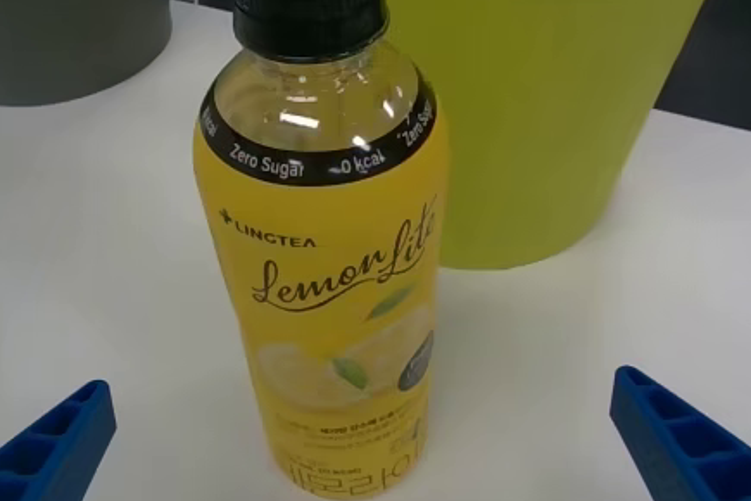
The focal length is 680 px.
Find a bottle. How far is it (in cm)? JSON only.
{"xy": [321, 175], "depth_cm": 13.9}
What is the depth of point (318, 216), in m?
0.14
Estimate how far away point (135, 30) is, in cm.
43.4
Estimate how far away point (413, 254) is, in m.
0.16
